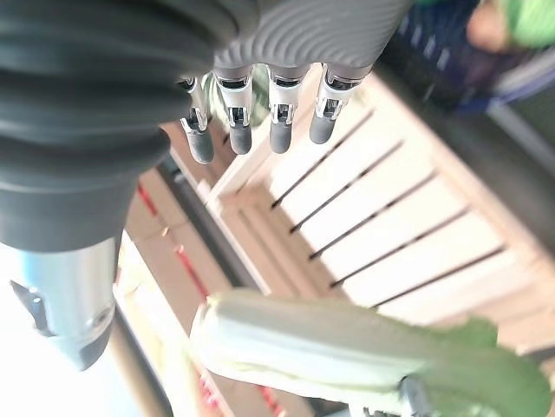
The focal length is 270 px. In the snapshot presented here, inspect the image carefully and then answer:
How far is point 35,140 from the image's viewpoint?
0.046m

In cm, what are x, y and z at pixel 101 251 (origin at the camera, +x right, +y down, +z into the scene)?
(-3.9, 0.7, 6.6)

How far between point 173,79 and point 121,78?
11 mm

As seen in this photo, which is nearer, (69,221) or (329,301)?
(69,221)

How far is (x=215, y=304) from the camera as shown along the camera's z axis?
4.26 inches

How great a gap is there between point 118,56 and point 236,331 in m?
0.101

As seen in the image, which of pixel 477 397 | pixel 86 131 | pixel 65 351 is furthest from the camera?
pixel 477 397

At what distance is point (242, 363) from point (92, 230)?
10.1 centimetres

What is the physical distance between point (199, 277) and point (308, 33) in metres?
0.549

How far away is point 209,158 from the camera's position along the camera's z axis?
0.547 feet

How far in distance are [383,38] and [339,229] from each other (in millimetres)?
542

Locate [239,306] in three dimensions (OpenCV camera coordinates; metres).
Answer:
(-0.010, 0.034, 0.110)

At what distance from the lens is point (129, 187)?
0.062 m

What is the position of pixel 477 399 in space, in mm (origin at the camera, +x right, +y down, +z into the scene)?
(88, 73, 112)

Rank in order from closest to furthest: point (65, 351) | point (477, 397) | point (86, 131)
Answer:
1. point (86, 131)
2. point (65, 351)
3. point (477, 397)

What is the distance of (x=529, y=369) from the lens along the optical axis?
117 millimetres

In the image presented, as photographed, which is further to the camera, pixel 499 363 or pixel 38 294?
pixel 499 363

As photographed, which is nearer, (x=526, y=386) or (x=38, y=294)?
(x=38, y=294)

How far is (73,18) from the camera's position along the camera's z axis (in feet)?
0.127

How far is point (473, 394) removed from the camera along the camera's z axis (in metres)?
0.112

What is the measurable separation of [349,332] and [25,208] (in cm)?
12.7

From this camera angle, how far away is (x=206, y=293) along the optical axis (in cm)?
56.9

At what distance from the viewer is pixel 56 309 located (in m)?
0.066
